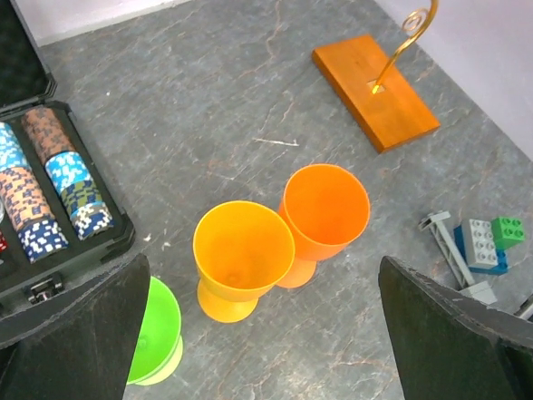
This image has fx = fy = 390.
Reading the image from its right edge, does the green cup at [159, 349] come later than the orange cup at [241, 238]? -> yes
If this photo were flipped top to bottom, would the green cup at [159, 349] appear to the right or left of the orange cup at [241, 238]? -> left
